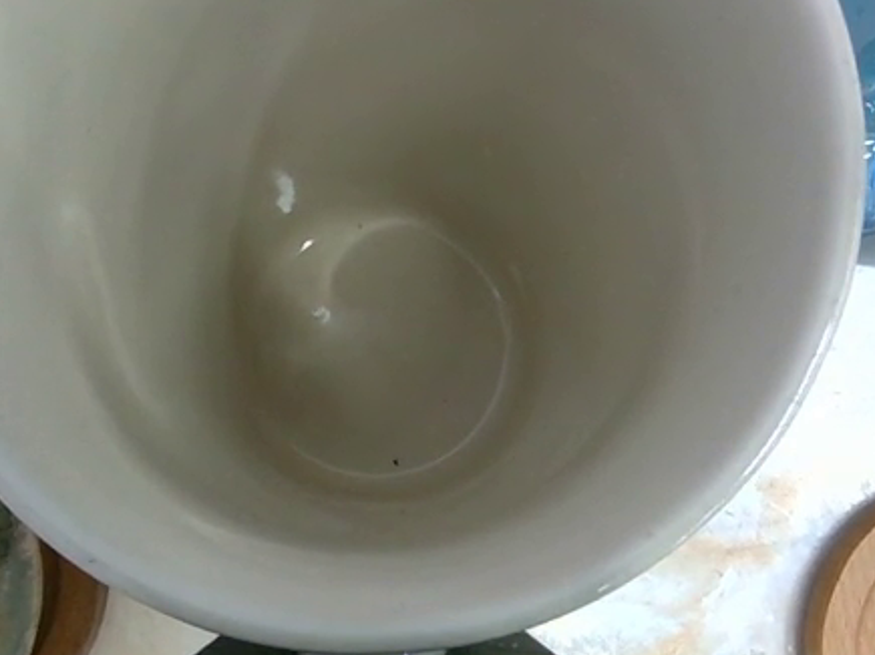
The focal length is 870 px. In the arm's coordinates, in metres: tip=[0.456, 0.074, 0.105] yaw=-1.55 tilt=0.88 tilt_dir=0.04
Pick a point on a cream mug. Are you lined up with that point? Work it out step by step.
Cream mug: pixel (383, 404)
Spot straight below the gripper: (376, 568)
Offset right in the picture ≈ 0.001 m
Offset up in the picture ≈ 0.030 m
Picture right, in the arm's axes = (cos(yaw), sin(yaw)) = (cos(-1.55), sin(-1.55)) = (0.021, -1.000)
Picture up, in the arm's axes = (-sin(yaw), cos(yaw)) = (1.000, 0.021)
Move = offset right × picture right + offset up × picture up = 0.001 × (0.021, -1.000) + 0.030 × (1.000, 0.021) = (0.030, 0.000) m
New position = tip + move = (0.456, 0.074) + (0.030, 0.000) = (0.486, 0.074) m
Distance to move = √(0.030² + 0.000²) = 0.030 m
Lined up (within 0.02 m)? 0.030 ≥ 0.02, so no
